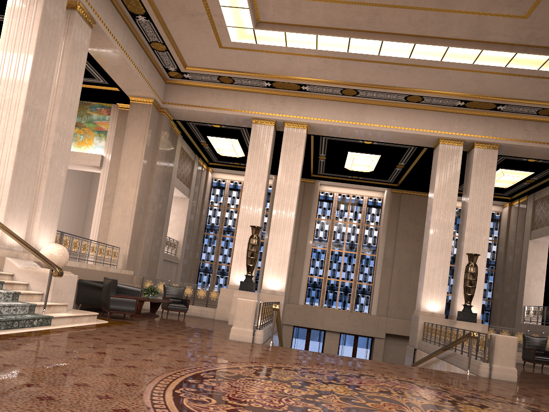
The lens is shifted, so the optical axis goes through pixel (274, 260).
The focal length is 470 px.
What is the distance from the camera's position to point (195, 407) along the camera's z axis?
3.72 metres

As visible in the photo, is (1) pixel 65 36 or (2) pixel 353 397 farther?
(1) pixel 65 36

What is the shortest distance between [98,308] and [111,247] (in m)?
1.91

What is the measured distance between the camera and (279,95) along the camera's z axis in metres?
14.7

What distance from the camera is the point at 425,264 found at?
1406 centimetres

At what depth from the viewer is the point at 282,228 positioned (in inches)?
570

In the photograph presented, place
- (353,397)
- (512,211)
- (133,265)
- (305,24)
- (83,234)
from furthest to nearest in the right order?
(83,234) → (512,211) → (133,265) → (305,24) → (353,397)

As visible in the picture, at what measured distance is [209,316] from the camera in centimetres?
1427

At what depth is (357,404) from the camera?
4.69 meters

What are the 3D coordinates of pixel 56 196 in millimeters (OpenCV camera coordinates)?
(-4565, -1332, 9894)

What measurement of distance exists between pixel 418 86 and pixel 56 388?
12.7m

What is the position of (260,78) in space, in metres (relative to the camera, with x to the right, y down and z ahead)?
(-0.40, -5.37, 13.93)

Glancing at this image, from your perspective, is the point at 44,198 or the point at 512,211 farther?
the point at 512,211

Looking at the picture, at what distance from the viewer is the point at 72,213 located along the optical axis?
70.3 feet

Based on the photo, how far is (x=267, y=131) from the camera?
48.4 feet

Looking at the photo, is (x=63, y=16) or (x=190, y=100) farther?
(x=190, y=100)

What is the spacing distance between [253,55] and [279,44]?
1.03 m

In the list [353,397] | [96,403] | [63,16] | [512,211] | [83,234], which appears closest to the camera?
[96,403]

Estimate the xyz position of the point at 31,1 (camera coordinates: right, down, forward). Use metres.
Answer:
(-4.45, -4.74, 8.66)

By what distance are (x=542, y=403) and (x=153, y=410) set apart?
545 centimetres

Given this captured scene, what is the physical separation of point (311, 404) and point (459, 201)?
1920 centimetres

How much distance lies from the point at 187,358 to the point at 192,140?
13844mm

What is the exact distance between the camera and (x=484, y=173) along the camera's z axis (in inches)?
557
